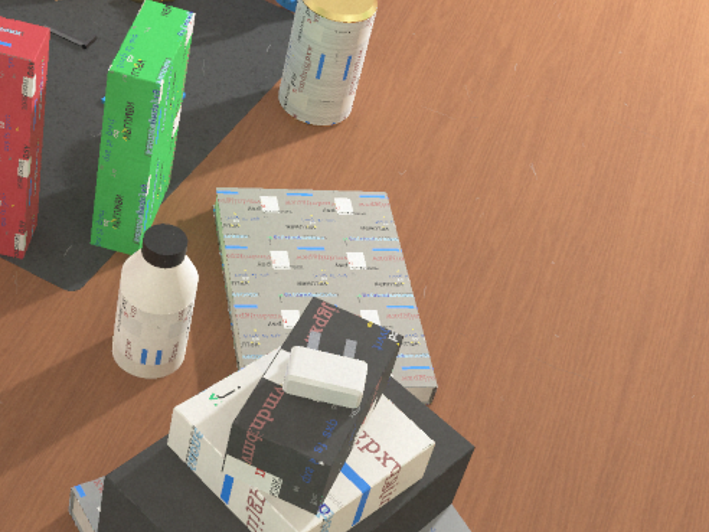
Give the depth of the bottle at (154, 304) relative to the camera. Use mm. 1025
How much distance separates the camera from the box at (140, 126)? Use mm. 1069
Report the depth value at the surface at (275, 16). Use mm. 1413
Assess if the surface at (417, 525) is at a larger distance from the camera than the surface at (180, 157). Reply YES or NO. NO.
